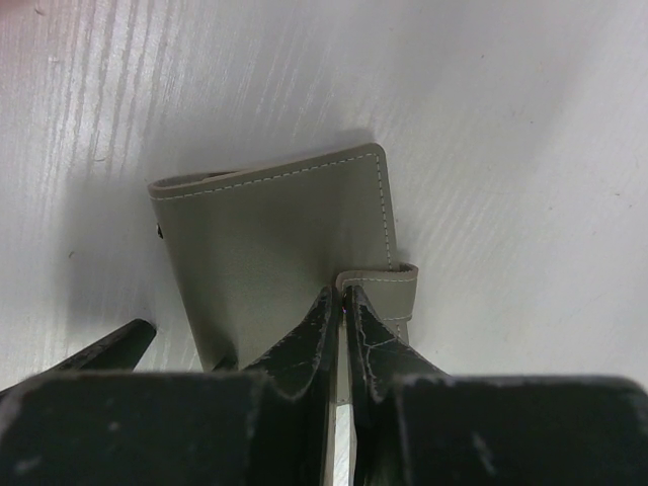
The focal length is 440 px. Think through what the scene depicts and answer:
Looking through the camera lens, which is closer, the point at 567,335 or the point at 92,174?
the point at 92,174

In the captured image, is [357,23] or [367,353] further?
[357,23]

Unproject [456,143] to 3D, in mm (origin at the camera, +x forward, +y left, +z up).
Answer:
(154, -47, 35)

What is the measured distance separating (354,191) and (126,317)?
0.100 m

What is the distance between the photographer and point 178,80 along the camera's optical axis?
0.138 metres

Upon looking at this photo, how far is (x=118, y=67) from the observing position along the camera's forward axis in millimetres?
135

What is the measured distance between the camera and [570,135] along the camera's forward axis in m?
0.156

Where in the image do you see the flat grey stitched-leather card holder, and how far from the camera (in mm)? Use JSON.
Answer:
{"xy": [272, 233], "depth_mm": 154}

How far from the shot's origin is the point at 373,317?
0.364 ft

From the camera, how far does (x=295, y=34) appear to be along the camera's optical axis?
0.135 m

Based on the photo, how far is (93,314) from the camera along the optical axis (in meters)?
0.170

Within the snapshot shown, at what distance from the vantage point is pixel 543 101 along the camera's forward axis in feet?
0.492

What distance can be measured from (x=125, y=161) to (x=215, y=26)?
52 mm

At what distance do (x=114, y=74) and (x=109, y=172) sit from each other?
0.031 meters

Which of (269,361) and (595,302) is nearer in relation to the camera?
(269,361)

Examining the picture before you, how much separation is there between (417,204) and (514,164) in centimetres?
3.9

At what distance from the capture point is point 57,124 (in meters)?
0.140

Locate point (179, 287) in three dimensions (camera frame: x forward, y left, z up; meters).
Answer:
(0.160, 0.052, -0.016)
